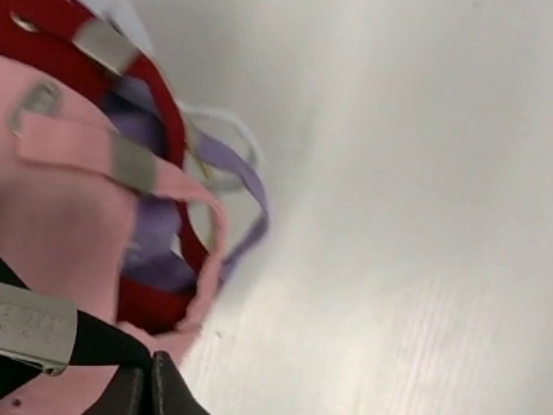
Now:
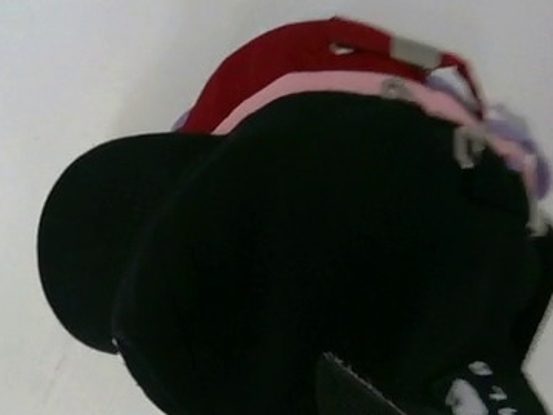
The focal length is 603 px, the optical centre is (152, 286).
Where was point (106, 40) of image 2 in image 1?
out of view
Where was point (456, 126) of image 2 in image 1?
moved
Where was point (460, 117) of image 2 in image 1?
moved
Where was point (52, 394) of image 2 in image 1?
out of view
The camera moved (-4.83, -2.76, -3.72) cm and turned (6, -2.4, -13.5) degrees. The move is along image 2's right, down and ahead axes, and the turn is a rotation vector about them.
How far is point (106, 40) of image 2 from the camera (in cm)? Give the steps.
Match in image 1: out of view, so can't triangulate
Depth by eye: about 53.2 cm
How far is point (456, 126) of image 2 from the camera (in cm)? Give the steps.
Match in image 1: it moved, so can't triangulate
Depth by eye: about 21.7 cm
